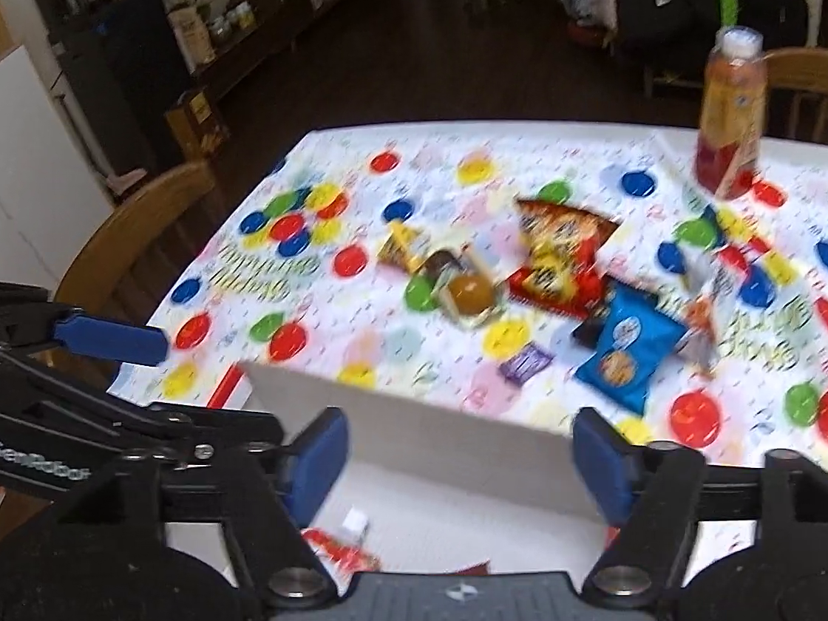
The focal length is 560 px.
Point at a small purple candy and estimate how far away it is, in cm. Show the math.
Position in the image: (526, 364)
Opposite edges: (504, 379), (544, 349)
Size in the image = √((544 - 504)² + (379 - 349)²) = 50 px
Real size ≈ 4.2 cm
Depth = focal length · real size / size in the image = 560 · 4.2 / 50 = 47.0 cm
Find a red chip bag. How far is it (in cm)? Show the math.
Position in the image: (560, 250)
Opposite edges: (549, 311), (568, 206)
Size in the image = √((568 - 549)² + (311 - 206)²) = 107 px
Real size ≈ 9.6 cm
Depth = focal length · real size / size in the image = 560 · 9.6 / 107 = 50.2 cm
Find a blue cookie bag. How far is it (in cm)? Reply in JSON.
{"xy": [625, 347], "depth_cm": 40.2}
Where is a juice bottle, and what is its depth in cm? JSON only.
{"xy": [733, 112], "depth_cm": 48.4}
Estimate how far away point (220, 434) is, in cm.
15.2
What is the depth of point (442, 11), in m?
3.140
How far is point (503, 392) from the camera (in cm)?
44.7
